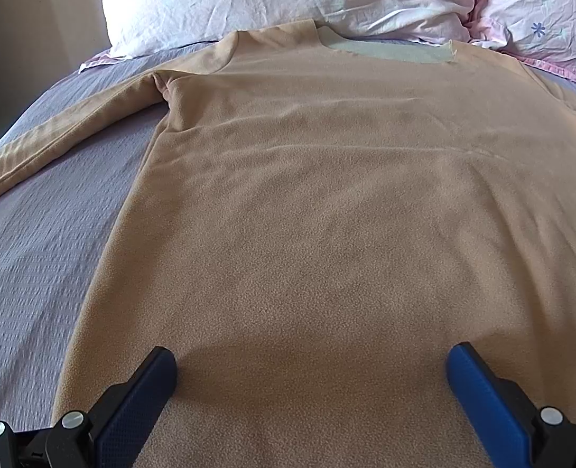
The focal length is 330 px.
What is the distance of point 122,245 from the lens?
145 millimetres

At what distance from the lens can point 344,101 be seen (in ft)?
0.738

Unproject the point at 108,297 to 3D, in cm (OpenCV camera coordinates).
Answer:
(-8.1, 2.7, 12.7)

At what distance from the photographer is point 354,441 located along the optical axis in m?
0.090

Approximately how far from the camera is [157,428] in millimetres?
96

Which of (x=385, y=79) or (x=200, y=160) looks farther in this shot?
(x=385, y=79)

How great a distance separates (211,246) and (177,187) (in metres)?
0.050

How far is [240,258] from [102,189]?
11.7 cm

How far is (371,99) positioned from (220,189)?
141 millimetres

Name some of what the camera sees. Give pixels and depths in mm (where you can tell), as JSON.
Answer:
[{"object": "tan long-sleeved fleece shirt", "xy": [345, 230], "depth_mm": 149}, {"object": "grey-purple sheet", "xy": [7, 272]}]

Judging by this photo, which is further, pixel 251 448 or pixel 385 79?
pixel 385 79

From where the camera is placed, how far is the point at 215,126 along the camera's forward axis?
210 millimetres

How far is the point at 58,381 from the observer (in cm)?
10.8

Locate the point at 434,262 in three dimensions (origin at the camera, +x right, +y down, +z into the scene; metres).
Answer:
(0.065, 0.012, 0.133)

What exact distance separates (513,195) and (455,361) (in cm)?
11.9

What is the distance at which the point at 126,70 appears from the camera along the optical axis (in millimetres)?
356

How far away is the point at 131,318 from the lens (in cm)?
12.4
